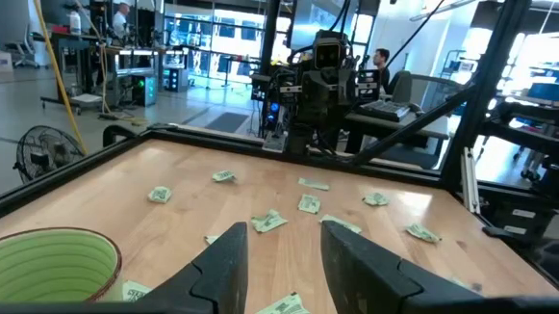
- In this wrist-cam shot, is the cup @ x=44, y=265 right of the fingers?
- No.
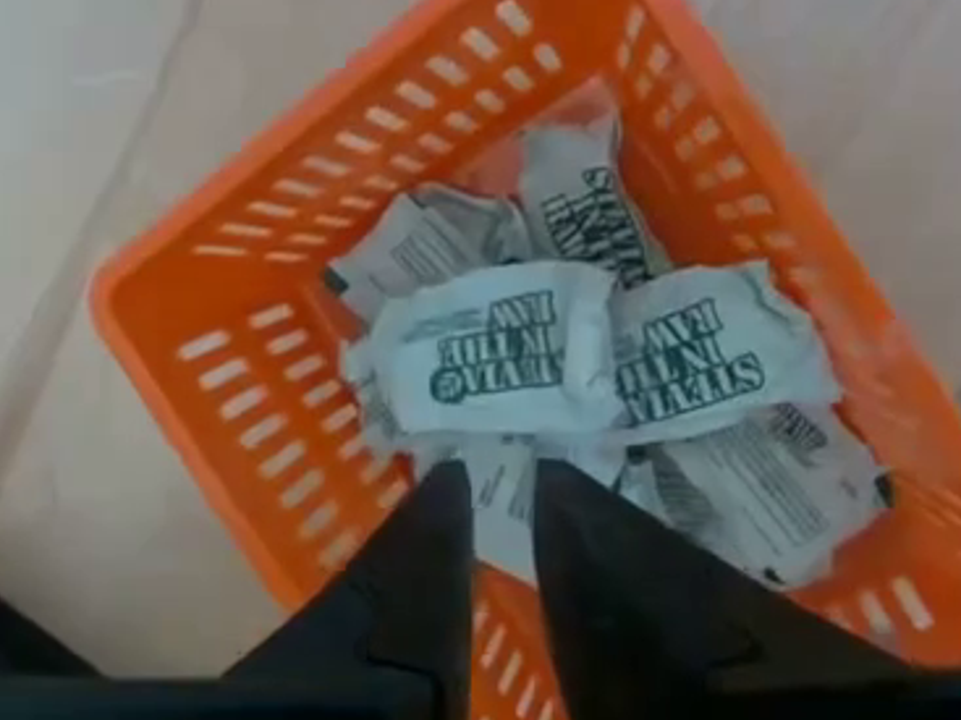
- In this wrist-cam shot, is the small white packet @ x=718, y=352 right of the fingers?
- Yes.
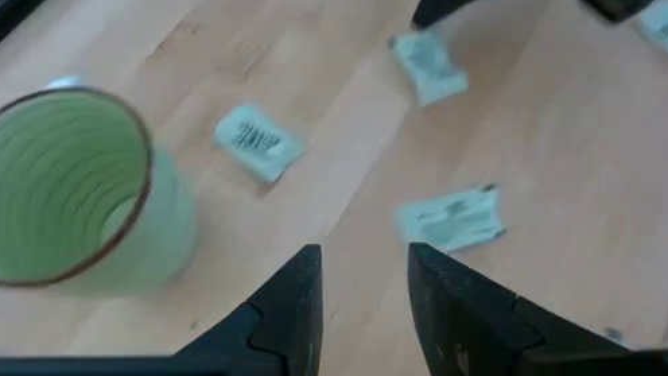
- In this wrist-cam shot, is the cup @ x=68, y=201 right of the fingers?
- No.
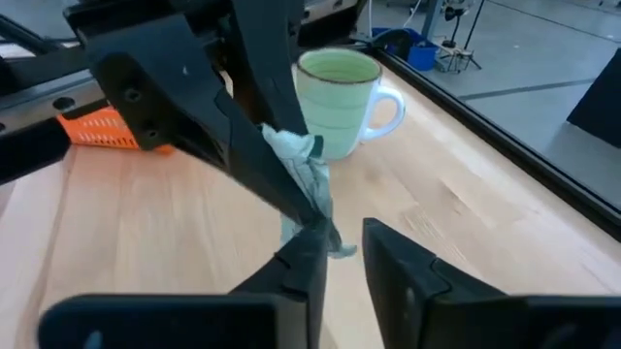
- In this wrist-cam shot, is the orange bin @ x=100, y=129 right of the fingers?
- No.
